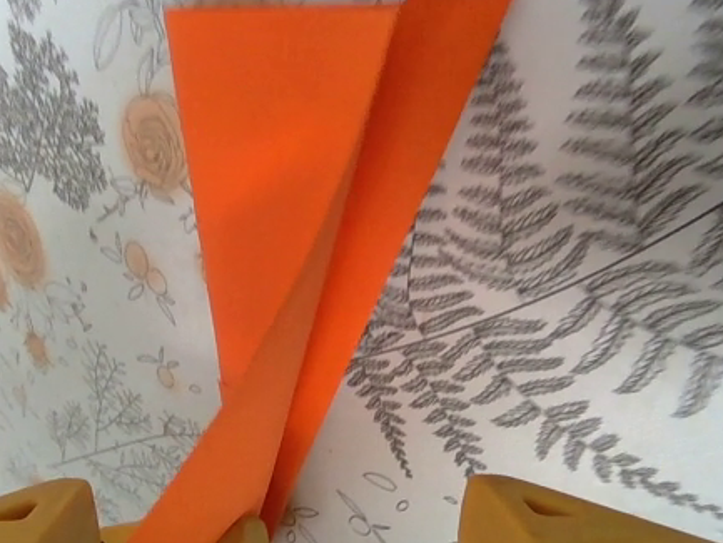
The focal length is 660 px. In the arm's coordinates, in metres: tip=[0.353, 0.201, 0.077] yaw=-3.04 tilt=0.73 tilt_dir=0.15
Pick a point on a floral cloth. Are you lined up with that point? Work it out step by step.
Floral cloth: at (583, 331)
Going straight down, the gripper lands at: (481, 330)
Gap right in the image: about 0.019 m
Gap up in the image: about 0.008 m
Image right, in the arm's axes = (cos(yaw), sin(yaw)) = (cos(-3.04), sin(-3.04)) = (-0.995, -0.101)
Image up, in the arm's axes = (-sin(yaw), cos(yaw)) = (0.101, -0.995)
Move = gap right * image right + gap up * image up = 0.019 * (-0.995, -0.101) + 0.008 * (0.101, -0.995) = (-0.018, -0.010) m
Target = tip + move = (0.353, 0.201) + (-0.018, -0.010) = (0.335, 0.191) m
Distance to move = sqrt((-0.018)^2 + (-0.010)^2) = 0.021 m
Lined up (within 0.02 m)? 0.021 >= 0.02, so no
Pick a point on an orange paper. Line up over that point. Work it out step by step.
Orange paper: at (319, 112)
Going straight down, the gripper lands at: (481, 330)
Gap right in the image: about -0.035 m
Gap up in the image: about 0.041 m
Image right, in the arm's axes = (cos(yaw), sin(yaw)) = (cos(-3.04), sin(-3.04)) = (-0.995, -0.101)
Image up, in the arm's axes = (-sin(yaw), cos(yaw)) = (0.101, -0.995)
Move = gap right * image right + gap up * image up = -0.035 * (-0.995, -0.101) + 0.041 * (0.101, -0.995) = (0.039, -0.037) m
Target = tip + move = (0.353, 0.201) + (0.039, -0.037) = (0.392, 0.164) m
Distance to move = sqrt(0.039^2 + (-0.037)^2) = 0.054 m
Lined up before the move (within 0.02 m)? 0.054 >= 0.02, so no
